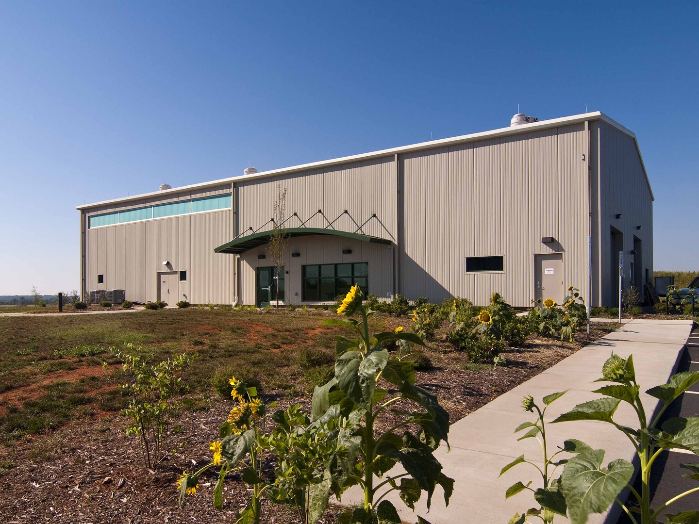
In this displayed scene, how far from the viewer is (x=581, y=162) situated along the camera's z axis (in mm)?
18715

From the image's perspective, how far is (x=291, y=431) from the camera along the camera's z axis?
236 centimetres

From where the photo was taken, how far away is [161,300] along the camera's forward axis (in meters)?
32.1

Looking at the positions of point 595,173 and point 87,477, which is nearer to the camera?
point 87,477

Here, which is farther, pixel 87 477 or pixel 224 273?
pixel 224 273

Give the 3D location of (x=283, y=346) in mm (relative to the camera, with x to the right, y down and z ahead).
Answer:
(-1394, 1773, 10104)

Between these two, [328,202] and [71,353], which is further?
[328,202]

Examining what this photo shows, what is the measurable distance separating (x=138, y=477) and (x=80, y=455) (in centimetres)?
90

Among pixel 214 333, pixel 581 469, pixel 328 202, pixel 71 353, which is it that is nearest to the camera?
pixel 581 469

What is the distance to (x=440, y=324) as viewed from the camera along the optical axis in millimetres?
11992

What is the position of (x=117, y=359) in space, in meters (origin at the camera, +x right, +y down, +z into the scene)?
(-4.00, 1.69, 8.30)

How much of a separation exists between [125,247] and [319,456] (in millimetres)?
35483

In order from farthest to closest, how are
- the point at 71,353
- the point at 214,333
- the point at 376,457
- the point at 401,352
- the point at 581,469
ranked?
the point at 214,333
the point at 71,353
the point at 401,352
the point at 376,457
the point at 581,469

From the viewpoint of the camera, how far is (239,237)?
27312mm

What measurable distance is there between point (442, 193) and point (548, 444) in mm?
18346

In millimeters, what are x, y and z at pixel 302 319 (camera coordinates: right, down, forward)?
(-1597, 1946, 16372)

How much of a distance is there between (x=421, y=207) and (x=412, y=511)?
20.1 metres

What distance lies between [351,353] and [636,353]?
31.2 ft

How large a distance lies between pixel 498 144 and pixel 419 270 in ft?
21.7

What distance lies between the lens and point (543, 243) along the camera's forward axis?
63.8 ft

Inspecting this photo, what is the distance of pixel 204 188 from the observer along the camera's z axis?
3014cm

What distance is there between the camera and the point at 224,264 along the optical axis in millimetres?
28899

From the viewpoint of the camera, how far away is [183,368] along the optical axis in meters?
7.39
